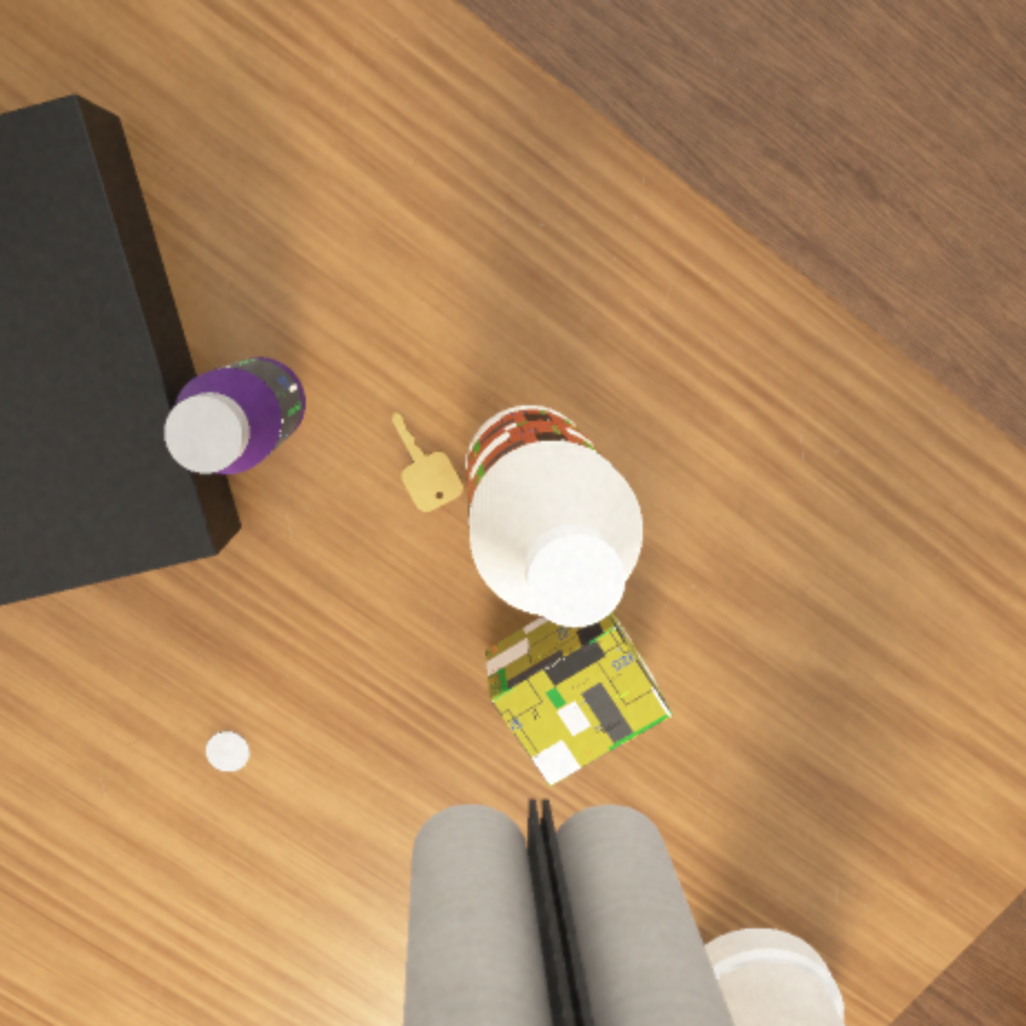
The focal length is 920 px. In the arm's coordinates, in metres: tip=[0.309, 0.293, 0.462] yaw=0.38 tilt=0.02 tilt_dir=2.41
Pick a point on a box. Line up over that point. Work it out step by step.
Box: at (572, 692)
Where the gripper would land: (471, 409)
Error right in the image ≈ 0.048 m
Error up in the image ≈ -0.126 m
Image right, in the arm's axes = (cos(yaw), sin(yaw)) = (cos(0.38), sin(0.38)) = (0.929, 0.371)
Image up, in the arm's axes = (-sin(yaw), cos(yaw)) = (-0.371, 0.929)
Move = error right × image right + error up × image up = 0.048 × (0.929, 0.371) + (-0.126) × (-0.371, 0.929) = (0.091, -0.099) m
Goal = tip + move = (0.309, 0.293) + (0.091, -0.099) = (0.400, 0.194) m
Length of the move = √(0.091² + (-0.099)²) = 0.134 m
Already lined up (within 0.02 m)? 0.134 ≥ 0.02, so no
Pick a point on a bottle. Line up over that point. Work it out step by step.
Bottle: at (550, 515)
Where the gripper would land: (471, 409)
Error right in the image ≈ 0.024 m
Error up in the image ≈ -0.016 m
Image right, in the arm's axes = (cos(yaw), sin(yaw)) = (cos(0.38), sin(0.38)) = (0.929, 0.371)
Image up, in the arm's axes = (-sin(yaw), cos(yaw)) = (-0.371, 0.929)
Move = error right × image right + error up × image up = 0.024 × (0.929, 0.371) + (-0.016) × (-0.371, 0.929) = (0.028, -0.006) m
Goal = tip + move = (0.309, 0.293) + (0.028, -0.006) = (0.337, 0.287) m
Length of the move = √(0.028² + (-0.006)²) = 0.029 m
Already lined up (within 0.02 m)? 0.029 ≥ 0.02, so no
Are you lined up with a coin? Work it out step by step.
Coin: at (227, 752)
Where the gripper would land: (471, 409)
Error right in the image ≈ -0.133 m
Error up in the image ≈ -0.189 m
Image right, in the arm's axes = (cos(yaw), sin(yaw)) = (cos(0.38), sin(0.38)) = (0.929, 0.371)
Image up, in the arm's axes = (-sin(yaw), cos(yaw)) = (-0.371, 0.929)
Move = error right × image right + error up × image up = -0.133 × (0.929, 0.371) + (-0.189) × (-0.371, 0.929) = (-0.053, -0.225) m
Goal = tip + move = (0.309, 0.293) + (-0.053, -0.225) = (0.256, 0.068) m
Length of the move = √((-0.053)² + (-0.225)²) = 0.231 m
Lined up (within 0.02 m)? 0.231 ≥ 0.02, so no
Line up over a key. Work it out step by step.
Key: at (428, 473)
Where the gripper would land: (471, 409)
Error right in the image ≈ -0.022 m
Error up in the image ≈ -0.032 m
Image right, in the arm's axes = (cos(yaw), sin(yaw)) = (cos(0.38), sin(0.38)) = (0.929, 0.371)
Image up, in the arm's axes = (-sin(yaw), cos(yaw)) = (-0.371, 0.929)
Move = error right × image right + error up × image up = -0.022 × (0.929, 0.371) + (-0.032) × (-0.371, 0.929) = (-0.009, -0.038) m
Goal = tip + move = (0.309, 0.293) + (-0.009, -0.038) = (0.300, 0.255) m
Length of the move = √((-0.009)² + (-0.038)²) = 0.039 m
Already lined up (within 0.02 m)? 0.039 ≥ 0.02, so no
